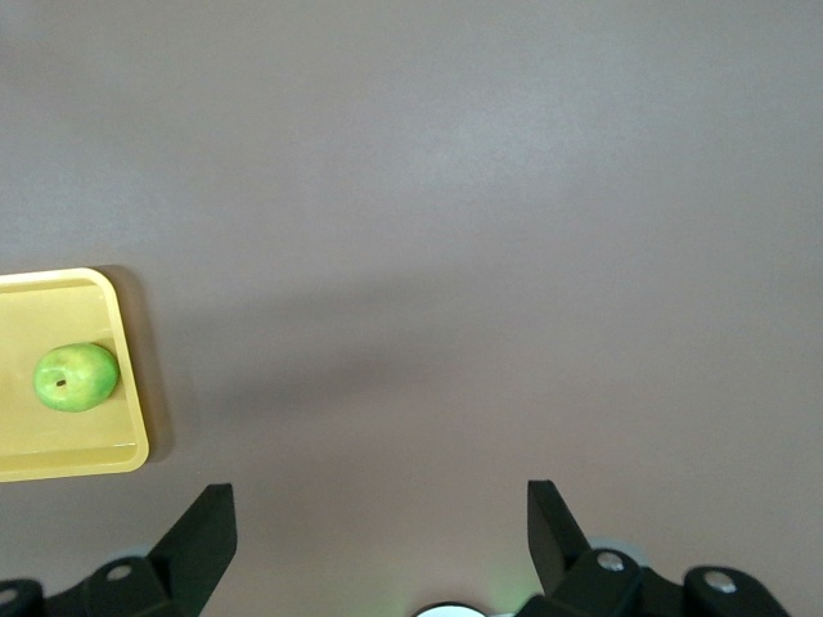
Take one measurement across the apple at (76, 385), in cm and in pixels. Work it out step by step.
Real size: about 8.0 cm
Opposite edges: (76, 343), (76, 411)
Size in the image = 411 - 343 = 68 px
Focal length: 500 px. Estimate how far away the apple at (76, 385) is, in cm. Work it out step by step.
Depth = focal length * real size / size in the image = 500 * 8.0 / 68 = 58.8 cm
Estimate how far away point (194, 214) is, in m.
0.592
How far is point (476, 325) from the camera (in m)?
0.609
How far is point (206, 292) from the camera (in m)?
0.611
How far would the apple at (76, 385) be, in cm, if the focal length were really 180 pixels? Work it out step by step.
Depth = focal length * real size / size in the image = 180 * 8.0 / 68 = 21.2 cm
